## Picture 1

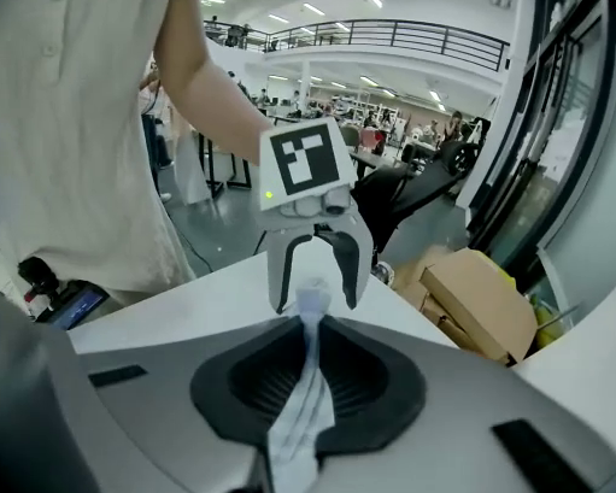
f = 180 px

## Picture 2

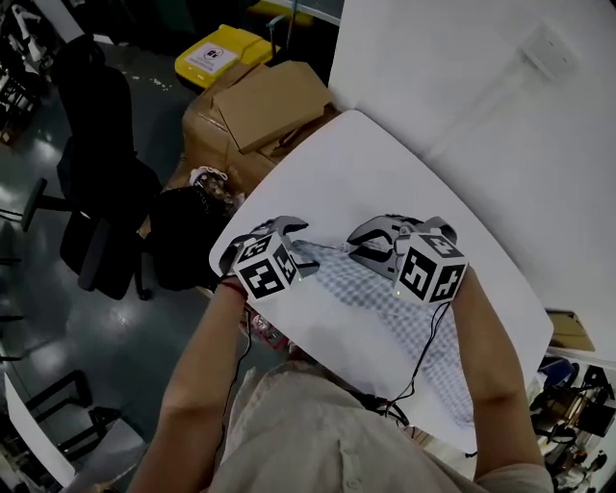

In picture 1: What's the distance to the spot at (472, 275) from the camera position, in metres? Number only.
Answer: 0.352
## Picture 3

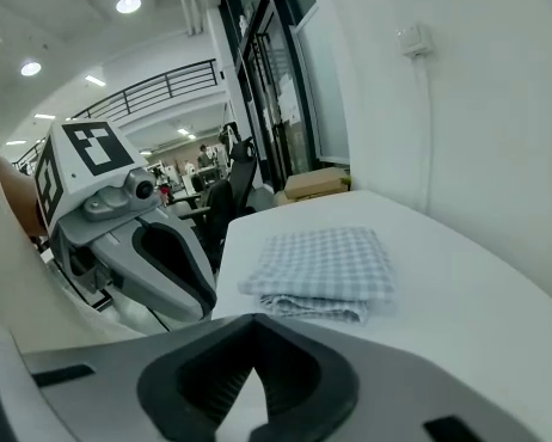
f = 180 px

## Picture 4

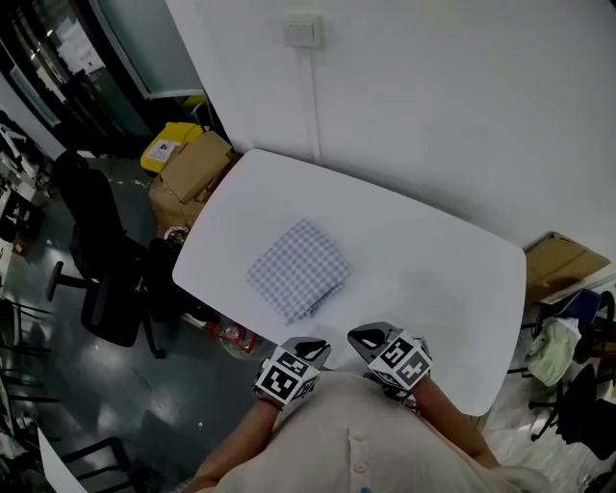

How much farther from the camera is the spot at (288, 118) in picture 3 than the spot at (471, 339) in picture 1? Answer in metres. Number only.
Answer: 1.691
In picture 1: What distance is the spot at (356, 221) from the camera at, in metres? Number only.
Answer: 0.197
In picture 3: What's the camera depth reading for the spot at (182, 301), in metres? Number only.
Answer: 0.114
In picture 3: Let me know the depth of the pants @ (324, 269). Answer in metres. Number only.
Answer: 0.305
